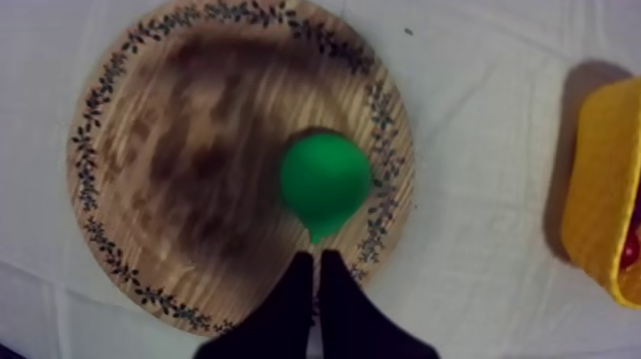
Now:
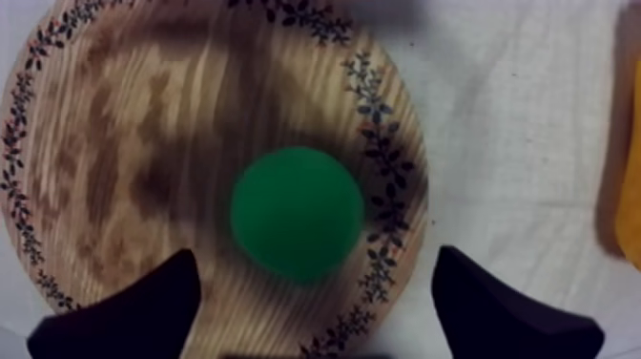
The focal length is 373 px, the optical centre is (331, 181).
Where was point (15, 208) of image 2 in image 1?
[82, 160]
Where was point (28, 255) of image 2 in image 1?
[82, 202]
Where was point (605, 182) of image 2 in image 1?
[550, 196]
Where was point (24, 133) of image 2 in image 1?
[108, 99]
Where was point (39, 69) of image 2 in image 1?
[134, 52]
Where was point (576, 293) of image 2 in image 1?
[529, 284]
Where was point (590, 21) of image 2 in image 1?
[543, 74]
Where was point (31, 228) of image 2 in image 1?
[93, 178]
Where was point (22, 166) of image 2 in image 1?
[99, 126]
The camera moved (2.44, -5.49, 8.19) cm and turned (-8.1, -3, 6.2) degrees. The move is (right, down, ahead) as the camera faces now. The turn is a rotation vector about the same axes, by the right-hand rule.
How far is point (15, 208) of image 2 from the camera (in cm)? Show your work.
Same point in image 1: (82, 160)
Lens distortion: too large to triangulate
Depth ≈ 20.1 cm
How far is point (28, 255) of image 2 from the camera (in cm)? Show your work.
Same point in image 1: (82, 202)
Lens distortion: too large to triangulate
Depth ≈ 21.0 cm
